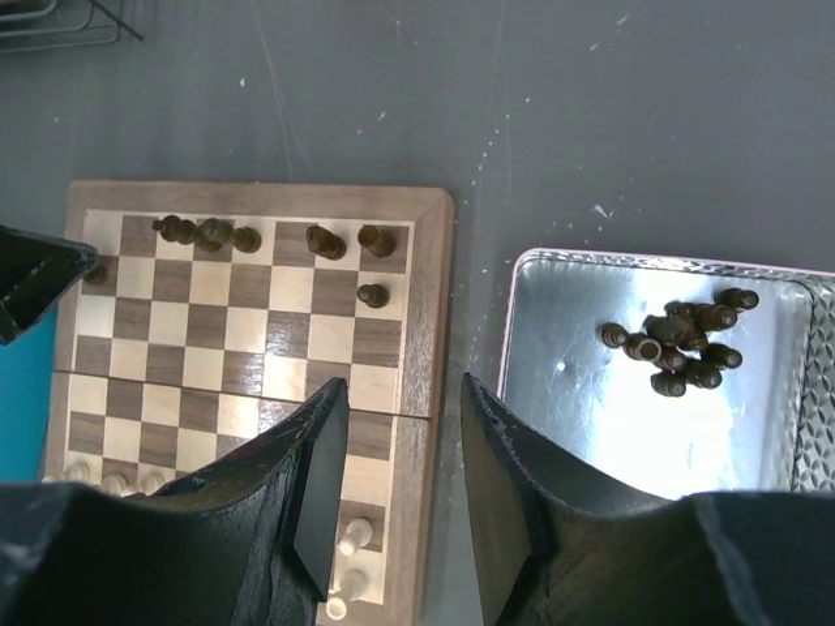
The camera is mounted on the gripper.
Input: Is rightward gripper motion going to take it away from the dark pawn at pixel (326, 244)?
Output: yes
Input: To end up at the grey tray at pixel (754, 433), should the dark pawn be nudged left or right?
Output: right
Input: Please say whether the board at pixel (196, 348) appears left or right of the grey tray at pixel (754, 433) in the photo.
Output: left
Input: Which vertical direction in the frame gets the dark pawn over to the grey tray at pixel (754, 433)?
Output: down
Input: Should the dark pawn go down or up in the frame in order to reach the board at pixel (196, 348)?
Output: down
